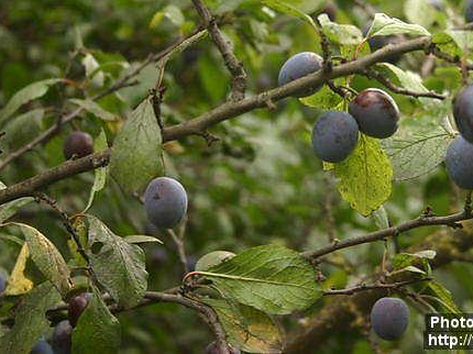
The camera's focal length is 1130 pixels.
What's the distance to the green leaf at pixel (267, 279) from the camera position? A rough figure will do. Tell me briefly.
Depth: 20 inches.
Which one is more distant from the lens: pixel (114, 245) or pixel (24, 142)? Tell me briefly.
Pixel (24, 142), I'd say.
From where this photo was taken, how far away is the brown branch at pixel (443, 221)? A rough figure will do. Tell me briefly.
Maybe 20 inches.
How far does the reddish brown plum at pixel (375, 113) lie from the point of view of this shot? A rough figure will do. Tell me briefly.
Roughly 18 inches.
distance from pixel (114, 245) to the reddish brown plum at pixel (375, 113)? A rough figure will do. Tell me briefly.
approx 5 inches
